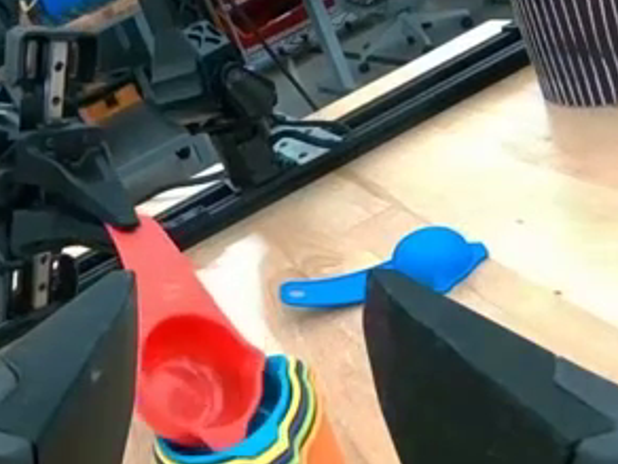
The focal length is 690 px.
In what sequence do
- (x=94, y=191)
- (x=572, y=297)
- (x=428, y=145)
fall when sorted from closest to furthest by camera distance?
(x=94, y=191) → (x=572, y=297) → (x=428, y=145)

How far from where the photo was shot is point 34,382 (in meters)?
0.066

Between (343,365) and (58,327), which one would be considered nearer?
(58,327)

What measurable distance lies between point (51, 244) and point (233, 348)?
14.2 centimetres

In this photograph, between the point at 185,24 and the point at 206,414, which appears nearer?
the point at 206,414

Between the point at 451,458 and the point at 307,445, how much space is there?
0.720ft

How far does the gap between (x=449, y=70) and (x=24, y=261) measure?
0.501 meters

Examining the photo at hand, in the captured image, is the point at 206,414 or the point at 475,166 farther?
the point at 475,166

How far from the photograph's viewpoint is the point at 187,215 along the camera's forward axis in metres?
0.641

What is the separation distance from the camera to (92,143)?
38.2cm

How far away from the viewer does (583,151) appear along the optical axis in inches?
20.88

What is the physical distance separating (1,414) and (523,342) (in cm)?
5.8

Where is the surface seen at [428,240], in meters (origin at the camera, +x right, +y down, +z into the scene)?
(0.073, 0.005, 0.457)

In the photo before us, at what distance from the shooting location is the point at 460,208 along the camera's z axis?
52.2cm

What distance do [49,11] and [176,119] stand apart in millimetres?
2340

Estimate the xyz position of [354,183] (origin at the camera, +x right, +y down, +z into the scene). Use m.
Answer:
(0.038, -0.044, 0.629)

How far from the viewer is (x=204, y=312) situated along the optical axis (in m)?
0.297

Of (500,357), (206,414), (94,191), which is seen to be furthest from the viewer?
(94,191)

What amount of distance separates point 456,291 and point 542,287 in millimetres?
49

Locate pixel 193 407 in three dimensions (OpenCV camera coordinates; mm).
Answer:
(-50, 75, 293)

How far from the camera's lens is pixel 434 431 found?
88 mm

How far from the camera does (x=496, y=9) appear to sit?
3842 mm

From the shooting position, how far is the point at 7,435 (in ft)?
0.182
